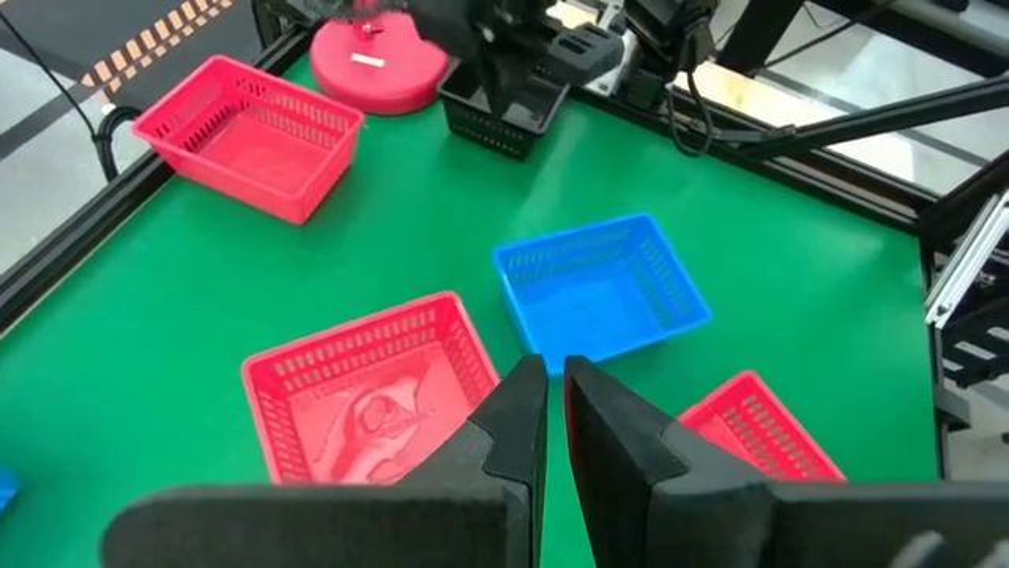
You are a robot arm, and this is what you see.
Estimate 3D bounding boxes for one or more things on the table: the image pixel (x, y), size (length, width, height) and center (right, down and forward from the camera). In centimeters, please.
1. pink plastic basket: [275, 145]; [15.7, 11.6, 5.3]; [-21.6, -12.2, 45.7] cm

